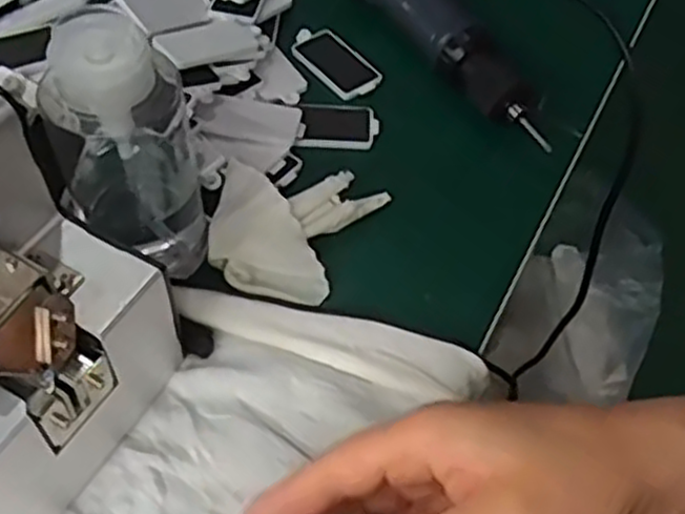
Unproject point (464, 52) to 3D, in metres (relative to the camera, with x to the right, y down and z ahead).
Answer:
(0.075, -0.125, 0.485)

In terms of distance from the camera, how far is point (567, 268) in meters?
0.953

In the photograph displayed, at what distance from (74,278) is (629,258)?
73.6 centimetres

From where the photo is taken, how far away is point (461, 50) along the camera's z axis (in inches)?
19.13

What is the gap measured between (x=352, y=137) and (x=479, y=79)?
0.086 meters

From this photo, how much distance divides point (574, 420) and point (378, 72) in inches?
11.91

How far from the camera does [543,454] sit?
26.5 centimetres

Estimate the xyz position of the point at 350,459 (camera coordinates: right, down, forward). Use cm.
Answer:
(0.3, 7.4, 29.0)

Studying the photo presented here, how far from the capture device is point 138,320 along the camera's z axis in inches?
15.03

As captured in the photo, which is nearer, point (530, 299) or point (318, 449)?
point (318, 449)

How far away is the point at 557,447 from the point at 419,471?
0.049 metres

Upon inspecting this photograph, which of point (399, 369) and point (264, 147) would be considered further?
point (264, 147)

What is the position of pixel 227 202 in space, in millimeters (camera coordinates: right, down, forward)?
(-62, -30, 430)

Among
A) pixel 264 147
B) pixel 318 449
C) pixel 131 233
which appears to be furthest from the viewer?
pixel 264 147

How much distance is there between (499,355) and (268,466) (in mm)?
644

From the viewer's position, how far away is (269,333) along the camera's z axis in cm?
39.2

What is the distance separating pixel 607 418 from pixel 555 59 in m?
0.333

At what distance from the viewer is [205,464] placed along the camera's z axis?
35.8 cm

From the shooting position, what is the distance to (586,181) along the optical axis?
3.380 ft

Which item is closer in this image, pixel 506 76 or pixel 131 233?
pixel 131 233

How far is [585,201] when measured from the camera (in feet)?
3.424

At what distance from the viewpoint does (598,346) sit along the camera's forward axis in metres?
0.977

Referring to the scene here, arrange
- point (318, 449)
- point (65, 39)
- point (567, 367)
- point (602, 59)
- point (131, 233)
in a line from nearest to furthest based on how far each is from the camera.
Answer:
point (65, 39)
point (318, 449)
point (131, 233)
point (602, 59)
point (567, 367)
